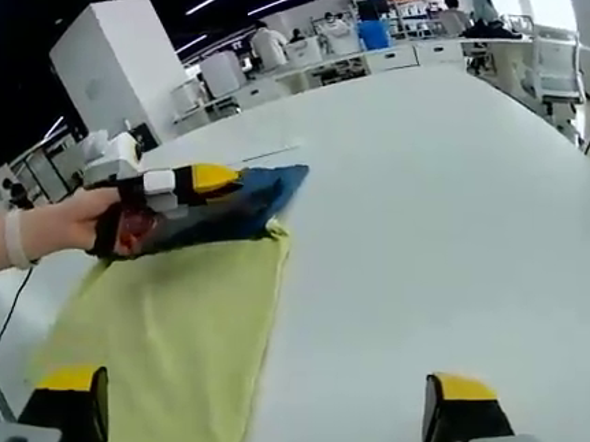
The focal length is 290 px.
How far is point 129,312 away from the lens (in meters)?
0.267

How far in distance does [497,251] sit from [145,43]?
3.530 metres

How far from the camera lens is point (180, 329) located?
22.5 centimetres

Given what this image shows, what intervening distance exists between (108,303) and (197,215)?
0.576ft

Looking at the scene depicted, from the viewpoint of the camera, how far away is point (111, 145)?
0.916 ft

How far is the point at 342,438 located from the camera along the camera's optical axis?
0.388 feet

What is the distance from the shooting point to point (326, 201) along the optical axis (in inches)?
12.56

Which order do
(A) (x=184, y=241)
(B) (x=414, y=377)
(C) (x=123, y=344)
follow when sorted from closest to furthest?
(B) (x=414, y=377) → (C) (x=123, y=344) → (A) (x=184, y=241)

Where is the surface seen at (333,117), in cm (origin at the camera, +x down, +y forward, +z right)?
(-22.4, 59.2, 8.6)

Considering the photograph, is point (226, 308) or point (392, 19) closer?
point (226, 308)

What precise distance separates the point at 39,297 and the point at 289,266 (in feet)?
1.774

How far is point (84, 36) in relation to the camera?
2.014 metres

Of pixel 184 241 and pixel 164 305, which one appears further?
pixel 184 241

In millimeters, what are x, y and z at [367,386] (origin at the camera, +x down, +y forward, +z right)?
(92, 140, 43)

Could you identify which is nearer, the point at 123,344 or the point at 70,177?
the point at 123,344

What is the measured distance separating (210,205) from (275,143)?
22.9cm

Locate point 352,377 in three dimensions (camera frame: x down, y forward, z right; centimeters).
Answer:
(9.0, 14.8, 3.6)

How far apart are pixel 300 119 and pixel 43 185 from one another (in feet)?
19.769

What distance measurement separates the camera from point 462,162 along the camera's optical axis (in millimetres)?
293

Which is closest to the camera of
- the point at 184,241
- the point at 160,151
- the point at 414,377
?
the point at 414,377

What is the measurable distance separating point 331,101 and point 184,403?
74.3 centimetres

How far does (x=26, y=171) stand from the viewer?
149.28 inches

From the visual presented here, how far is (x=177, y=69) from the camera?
9.498 feet
